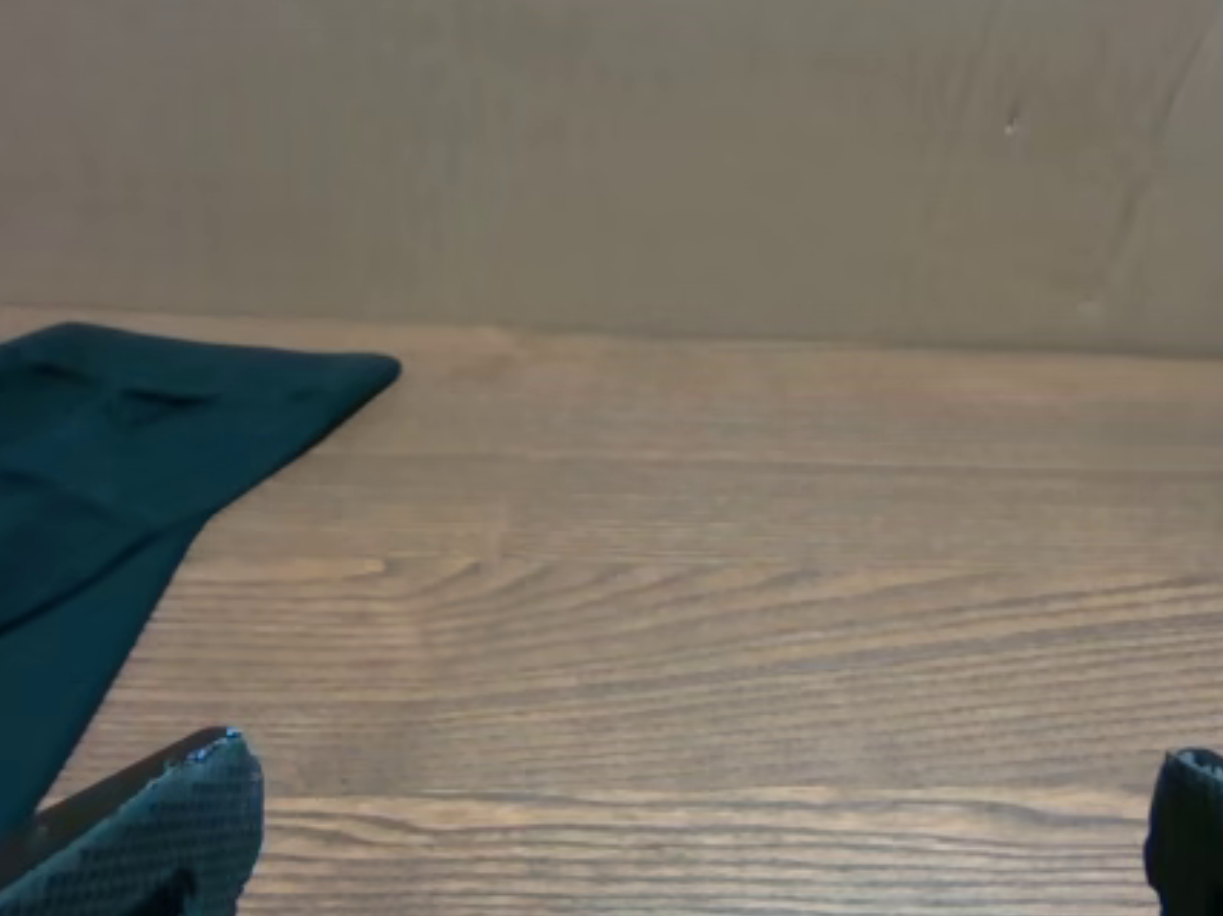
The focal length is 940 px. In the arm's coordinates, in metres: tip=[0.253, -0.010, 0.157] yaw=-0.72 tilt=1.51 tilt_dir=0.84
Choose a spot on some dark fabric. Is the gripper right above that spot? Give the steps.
Dark fabric: at (15, 469)
Going straight down, the gripper lands: below the picture
Error right in the picture ≈ -0.285 m
Error up in the picture ≈ 0.276 m
Picture right, in the arm's axes = (cos(yaw), sin(yaw)) = (cos(-0.72), sin(-0.72)) = (0.752, -0.659)
Picture up, in the arm's axes = (-sin(yaw), cos(yaw)) = (0.659, 0.752)
Move = error right × picture right + error up × picture up = -0.285 × (0.752, -0.659) + 0.276 × (0.659, 0.752) = (-0.032, 0.395) m
New position = tip + move = (0.253, -0.010) + (-0.032, 0.395) = (0.221, 0.385) m
Distance to move = √((-0.032)² + 0.395²) = 0.396 m
Lined up (within 0.02 m)? 0.396 ≥ 0.02, so no
